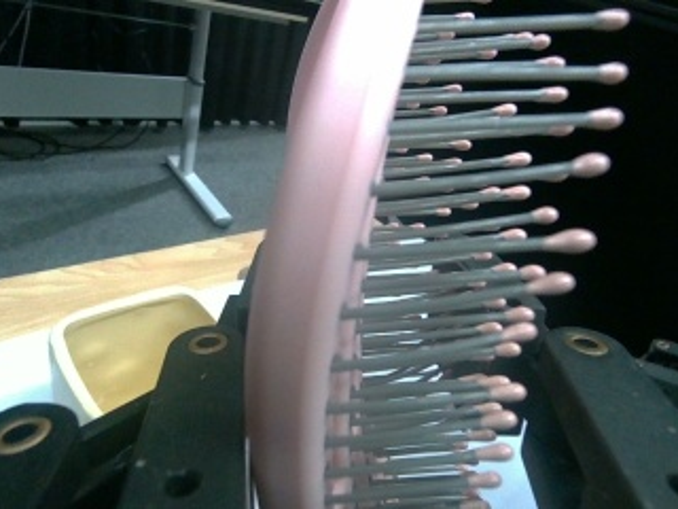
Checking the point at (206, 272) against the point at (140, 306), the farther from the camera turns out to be the point at (206, 272).
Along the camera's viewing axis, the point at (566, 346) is 74 mm out.
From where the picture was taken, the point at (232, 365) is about 70 mm away.
